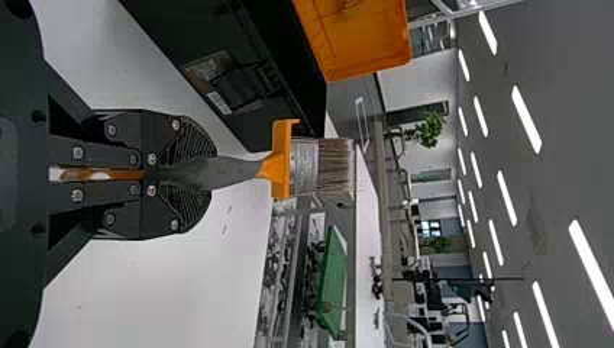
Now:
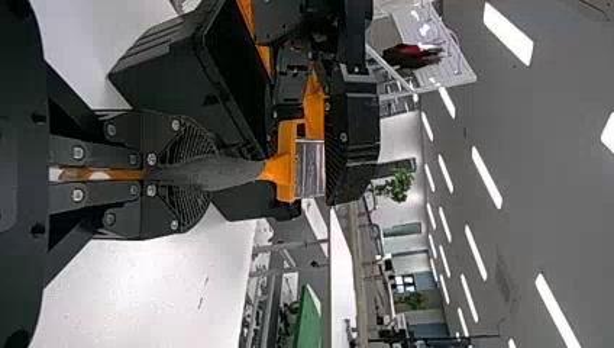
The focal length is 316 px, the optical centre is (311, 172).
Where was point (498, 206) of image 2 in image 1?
[537, 151]
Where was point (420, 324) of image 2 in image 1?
[444, 266]
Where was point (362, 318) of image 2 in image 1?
[387, 258]
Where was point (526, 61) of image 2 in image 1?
out of view
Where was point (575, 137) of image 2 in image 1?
out of view
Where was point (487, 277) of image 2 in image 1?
[516, 223]
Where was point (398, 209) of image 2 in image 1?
[428, 154]
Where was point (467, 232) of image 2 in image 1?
[499, 179]
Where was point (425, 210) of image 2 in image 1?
[455, 156]
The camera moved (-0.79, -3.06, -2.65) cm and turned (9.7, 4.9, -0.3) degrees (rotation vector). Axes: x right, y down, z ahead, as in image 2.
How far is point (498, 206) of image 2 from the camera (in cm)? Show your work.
Match in image 1: (537, 151)
Lens distortion: small
Corrected for the turn = (537, 151) rotated by (-9.7, -4.9, 0.3) degrees = (499, 205)
Disparity in x = 499 - 498 = 1 px, too small to triangulate
Depth ~ 493.5 cm
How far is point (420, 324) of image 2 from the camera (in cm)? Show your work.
Match in image 1: (444, 266)
Lens distortion: small
Corrected for the turn = (444, 266) rotated by (-9.7, -4.9, 0.3) degrees = (420, 324)
Disparity in x = 420 - 420 = 0 px, too small to triangulate
Depth ~ 1176.4 cm
